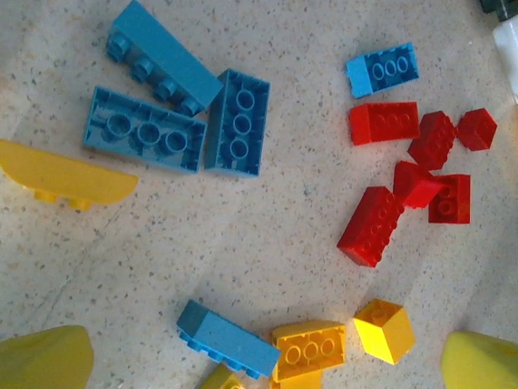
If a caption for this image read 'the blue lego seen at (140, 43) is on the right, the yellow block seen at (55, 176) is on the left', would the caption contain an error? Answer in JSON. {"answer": "no"}
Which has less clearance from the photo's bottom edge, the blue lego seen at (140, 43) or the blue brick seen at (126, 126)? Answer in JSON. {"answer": "the blue brick"}
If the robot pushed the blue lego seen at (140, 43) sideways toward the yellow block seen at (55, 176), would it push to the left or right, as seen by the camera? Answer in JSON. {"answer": "left"}
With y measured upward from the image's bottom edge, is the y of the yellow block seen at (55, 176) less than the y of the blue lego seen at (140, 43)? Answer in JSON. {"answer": "yes"}
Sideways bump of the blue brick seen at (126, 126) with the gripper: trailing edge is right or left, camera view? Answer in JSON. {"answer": "right"}
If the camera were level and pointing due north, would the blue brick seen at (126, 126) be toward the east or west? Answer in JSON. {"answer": "west"}
